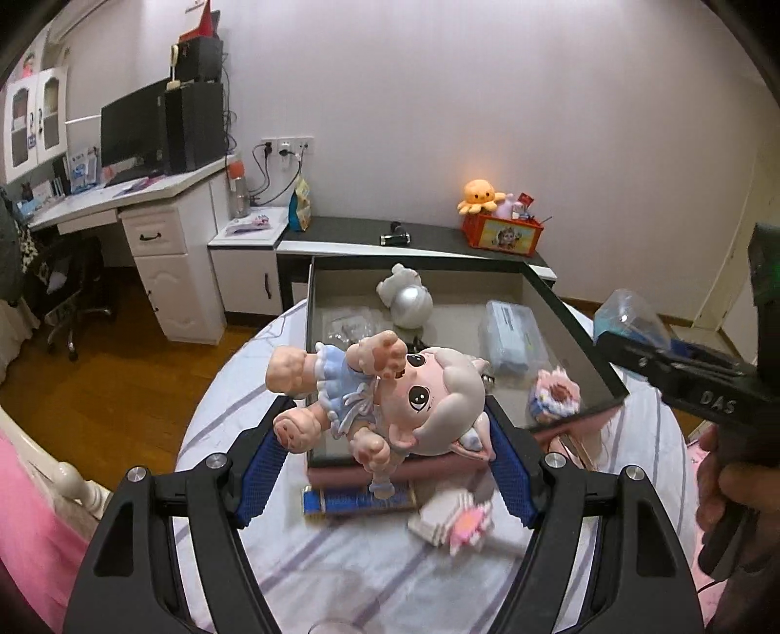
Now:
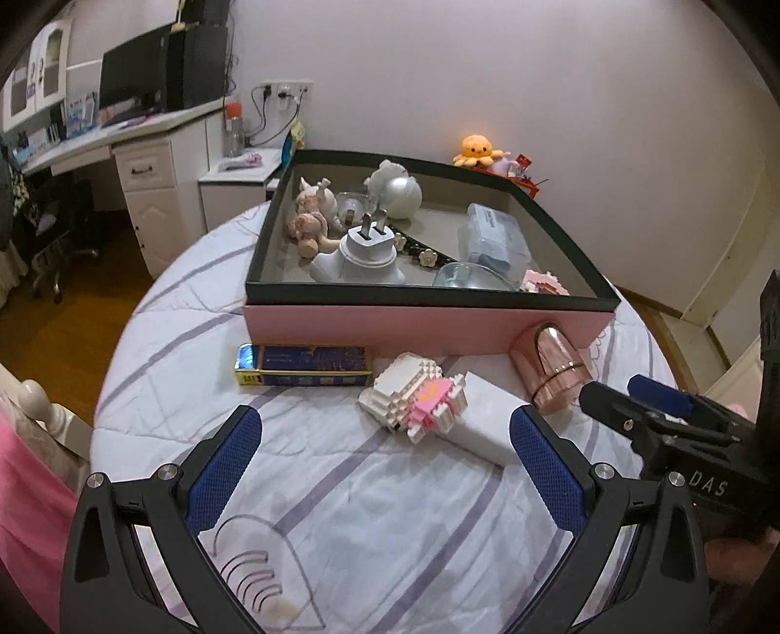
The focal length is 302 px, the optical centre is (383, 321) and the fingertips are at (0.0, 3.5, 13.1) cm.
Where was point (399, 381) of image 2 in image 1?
[440, 514]
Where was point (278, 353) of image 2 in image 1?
[336, 495]
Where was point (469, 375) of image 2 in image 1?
[495, 496]
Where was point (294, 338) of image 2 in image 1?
[348, 484]
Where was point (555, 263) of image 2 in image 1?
[568, 350]
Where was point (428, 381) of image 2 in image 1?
[464, 513]
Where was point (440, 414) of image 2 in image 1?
[475, 540]
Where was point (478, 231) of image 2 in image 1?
[499, 340]
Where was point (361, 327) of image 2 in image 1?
[406, 473]
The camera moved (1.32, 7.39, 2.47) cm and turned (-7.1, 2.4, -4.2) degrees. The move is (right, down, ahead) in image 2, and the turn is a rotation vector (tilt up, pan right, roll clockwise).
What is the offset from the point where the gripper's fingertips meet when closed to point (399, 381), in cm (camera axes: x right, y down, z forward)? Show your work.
In image 1: (440, 514)
Lens distortion: too large to triangulate
Depth by eye ≈ 15.1 cm
Right of the camera = (x − centre x) × depth / focal length = (399 − 383) × 15.1 / 302 = 0.8 cm
Down from the camera = (y − centre y) × depth / focal length = (381 − 321) × 15.1 / 302 = 3.0 cm
From the fingertips = (right, down, depth) − fingertips = (0.8, 3.0, 15.1) − (0.0, 3.5, 13.1) = (0.8, -0.5, 2.0) cm
Is that point where the fingertips would close? no
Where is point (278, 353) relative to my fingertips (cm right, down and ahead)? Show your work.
In image 1: (336, 495)
Lens distortion: too large to triangulate
Depth by eye ≈ 16.4 cm
Right of the camera ≈ -6.0 cm
Down from the camera ≈ 1.8 cm
From the fingertips = (right, down, depth) − fingertips = (-6.0, 1.8, 16.4) − (0.0, 3.5, 13.1) = (-6.0, -1.7, 3.3) cm
Is that point where the fingertips would close? no
